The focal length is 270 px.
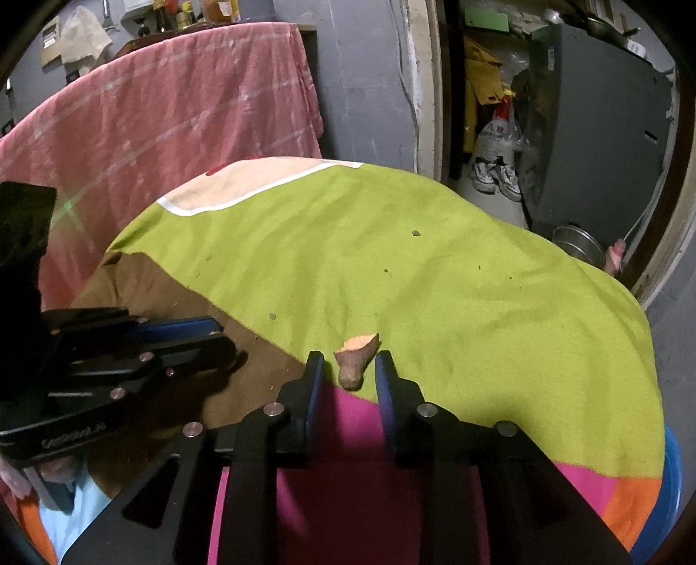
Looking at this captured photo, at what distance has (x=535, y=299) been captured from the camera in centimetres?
11.5

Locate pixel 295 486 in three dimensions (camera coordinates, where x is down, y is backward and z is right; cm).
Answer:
(7.8, -8.4, -2.0)

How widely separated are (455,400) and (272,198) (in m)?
0.214

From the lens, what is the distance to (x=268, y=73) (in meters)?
0.335

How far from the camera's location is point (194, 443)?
0.058 m

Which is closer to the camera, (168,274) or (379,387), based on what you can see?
(379,387)

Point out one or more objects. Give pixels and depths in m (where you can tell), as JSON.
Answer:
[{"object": "grey cabinet", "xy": [600, 131]}, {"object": "red checked cloth", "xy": [152, 109], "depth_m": 0.211}, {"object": "metal pot", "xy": [577, 246]}, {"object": "green cloth", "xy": [435, 283], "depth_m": 0.142}]

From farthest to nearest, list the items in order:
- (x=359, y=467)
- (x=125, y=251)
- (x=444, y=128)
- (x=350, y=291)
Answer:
(x=444, y=128), (x=125, y=251), (x=350, y=291), (x=359, y=467)

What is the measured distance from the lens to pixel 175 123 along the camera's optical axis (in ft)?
0.817

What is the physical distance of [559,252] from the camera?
139mm

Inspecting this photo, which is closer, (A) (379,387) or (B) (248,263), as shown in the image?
(A) (379,387)

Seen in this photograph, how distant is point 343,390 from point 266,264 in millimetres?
105

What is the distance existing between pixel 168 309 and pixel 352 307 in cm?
13.6

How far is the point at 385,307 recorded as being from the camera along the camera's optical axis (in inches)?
5.44

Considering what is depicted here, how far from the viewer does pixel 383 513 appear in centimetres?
7.2

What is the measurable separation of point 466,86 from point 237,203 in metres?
1.360

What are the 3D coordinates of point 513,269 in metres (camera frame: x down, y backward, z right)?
(-0.012, -0.135, 0.099)

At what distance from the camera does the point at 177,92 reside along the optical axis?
0.746 ft
